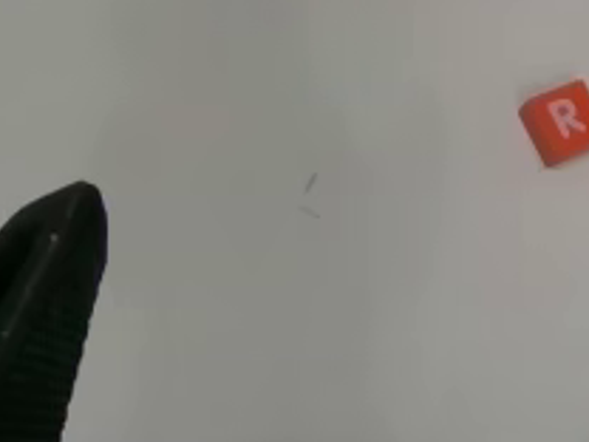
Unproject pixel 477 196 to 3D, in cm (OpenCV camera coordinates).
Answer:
(8.2, -1.1, 40.1)

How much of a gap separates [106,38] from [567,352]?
240 millimetres

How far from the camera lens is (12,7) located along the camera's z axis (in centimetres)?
40.1

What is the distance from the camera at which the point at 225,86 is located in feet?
1.320

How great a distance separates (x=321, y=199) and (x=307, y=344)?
63 mm

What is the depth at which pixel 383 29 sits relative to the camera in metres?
0.419

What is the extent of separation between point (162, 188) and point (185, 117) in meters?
0.033

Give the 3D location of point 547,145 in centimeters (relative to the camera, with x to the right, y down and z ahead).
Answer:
(11.4, -3.3, 40.1)

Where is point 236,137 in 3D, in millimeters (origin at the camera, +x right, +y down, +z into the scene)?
(-24, -35, 396)

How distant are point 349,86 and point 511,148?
3.08 inches

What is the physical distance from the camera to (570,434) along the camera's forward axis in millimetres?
375

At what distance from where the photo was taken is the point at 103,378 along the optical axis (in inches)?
14.18

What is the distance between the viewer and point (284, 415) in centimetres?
36.4

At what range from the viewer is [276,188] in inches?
15.40

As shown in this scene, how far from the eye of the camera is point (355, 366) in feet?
1.222

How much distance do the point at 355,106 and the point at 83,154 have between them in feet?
0.387

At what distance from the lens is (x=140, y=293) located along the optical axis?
14.62 inches

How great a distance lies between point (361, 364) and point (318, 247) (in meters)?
0.052
